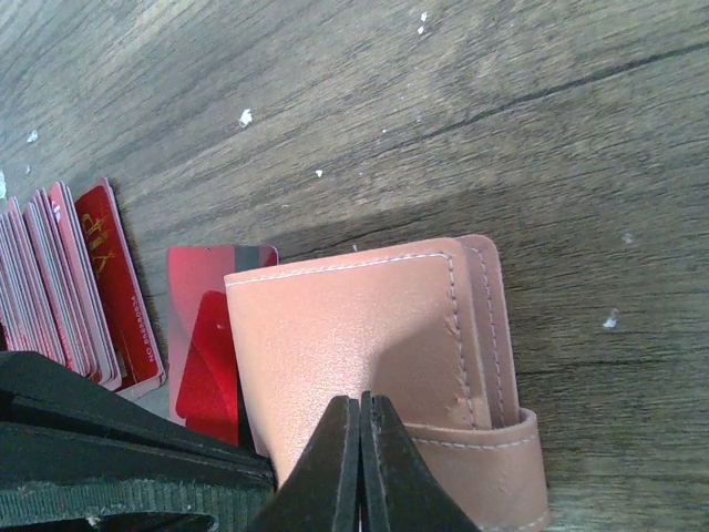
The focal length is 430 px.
Q: Distance from the spot at pixel 598,323 to the spot at pixel 649,430 in centimetres? Answer in a sentence.
A: Measured in 3D, the distance from the spot at pixel 649,430 to the spot at pixel 598,323 is 2.4 cm.
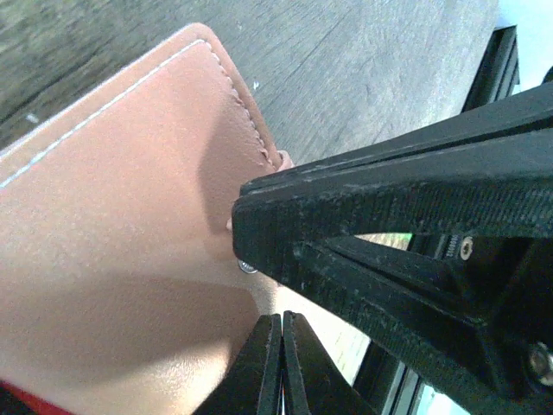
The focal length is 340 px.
Q: Distance from the spot at pixel 163,75 to the spot at pixel 9,103 in centimetres? Answer in a sentence.
A: Measured in 3D, the distance from the spot at pixel 9,103 to the spot at pixel 163,75 is 3.0 cm.
